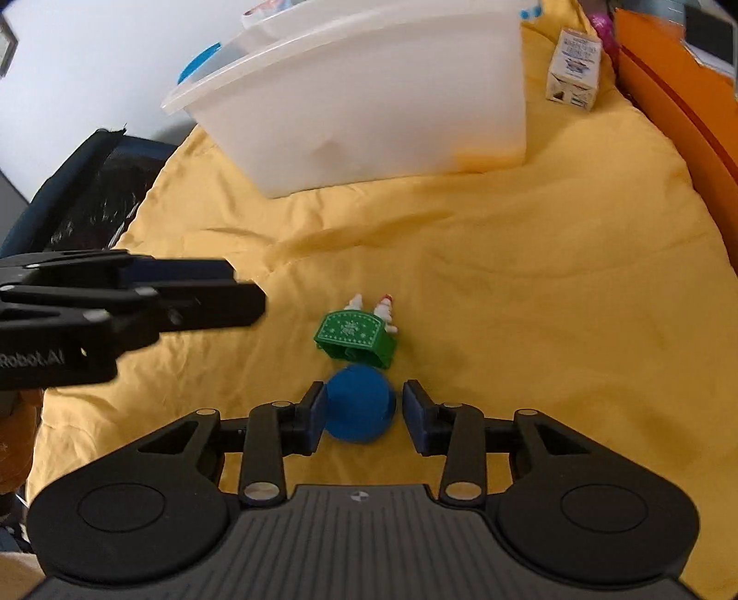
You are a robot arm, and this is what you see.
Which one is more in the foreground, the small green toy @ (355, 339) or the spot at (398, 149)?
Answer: The small green toy @ (355, 339).
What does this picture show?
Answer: A black robot gripper reaches toward a blue round object and a small green item, with a white plastic container behind them and part of another robot arm at the left.
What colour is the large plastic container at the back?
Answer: Translucent white
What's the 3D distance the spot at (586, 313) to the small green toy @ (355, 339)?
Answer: Approximately 118 mm.
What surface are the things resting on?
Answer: They are resting on a surface covered with a wrinkled yellow cloth.
